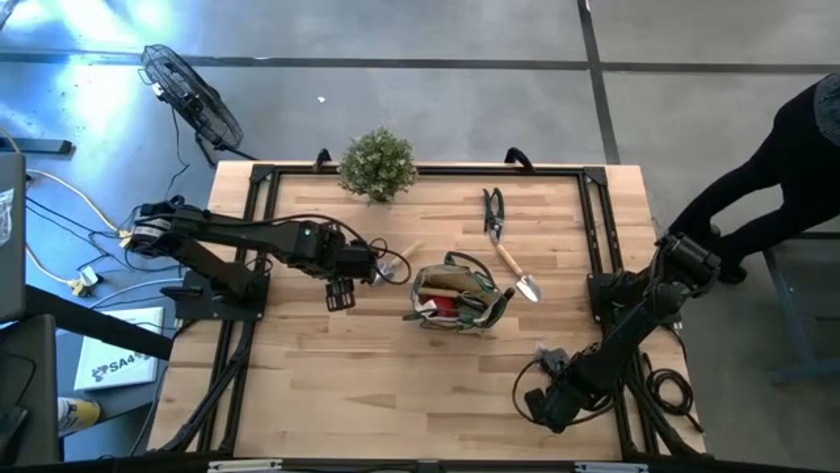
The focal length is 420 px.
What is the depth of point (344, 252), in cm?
72.7
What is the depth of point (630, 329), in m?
0.672
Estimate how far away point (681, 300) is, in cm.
63.7
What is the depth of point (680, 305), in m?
0.634
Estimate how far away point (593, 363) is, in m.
0.707
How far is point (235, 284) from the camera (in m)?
0.890
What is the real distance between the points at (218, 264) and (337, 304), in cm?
26.1
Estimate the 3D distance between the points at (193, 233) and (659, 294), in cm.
72.3
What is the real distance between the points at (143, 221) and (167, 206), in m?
0.041
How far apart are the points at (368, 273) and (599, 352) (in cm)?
41.4
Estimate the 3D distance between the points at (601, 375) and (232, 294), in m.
0.753
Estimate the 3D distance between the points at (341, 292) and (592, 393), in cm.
49.4
